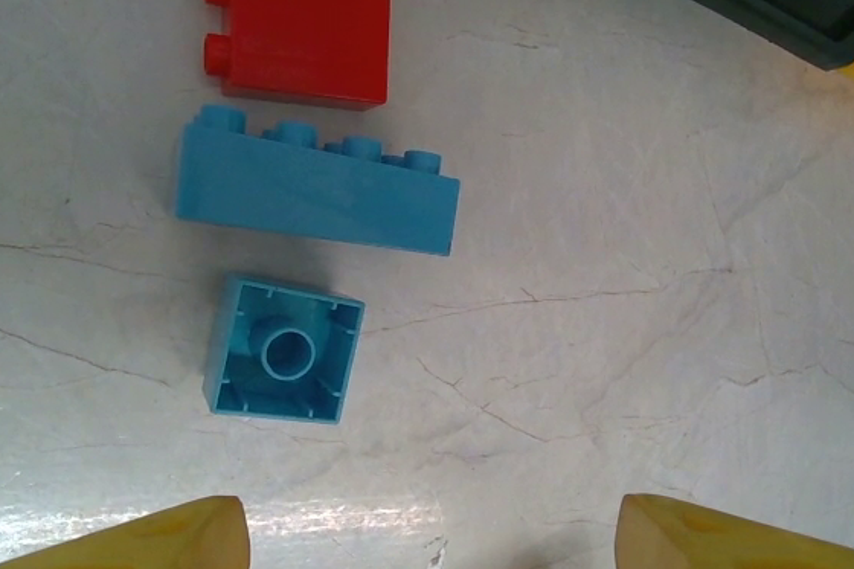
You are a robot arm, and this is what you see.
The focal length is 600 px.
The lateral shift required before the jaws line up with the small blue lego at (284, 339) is 3.6 centimeters left.
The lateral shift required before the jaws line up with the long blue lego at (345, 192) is 1.9 centimeters left.
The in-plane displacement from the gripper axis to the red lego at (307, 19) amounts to 2.8 centimeters left and 7.1 centimeters up.
